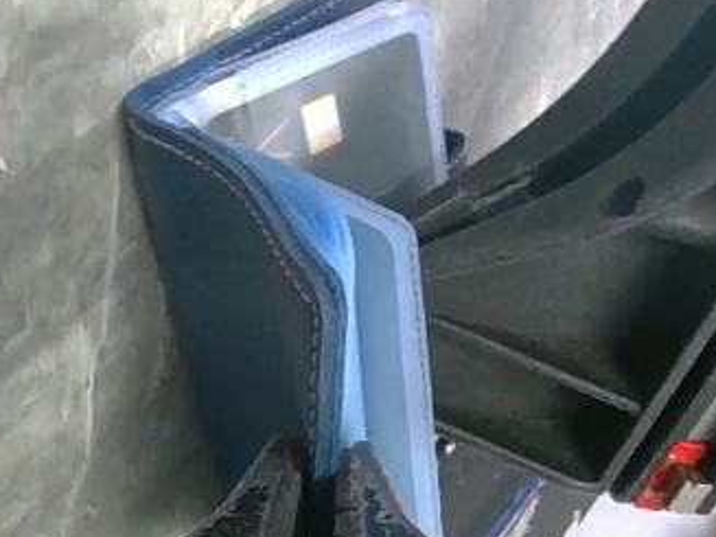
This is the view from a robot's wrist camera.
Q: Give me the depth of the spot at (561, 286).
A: 18.3 centimetres
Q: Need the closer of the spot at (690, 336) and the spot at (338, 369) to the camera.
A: the spot at (338, 369)
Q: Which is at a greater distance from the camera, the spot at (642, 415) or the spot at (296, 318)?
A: the spot at (642, 415)
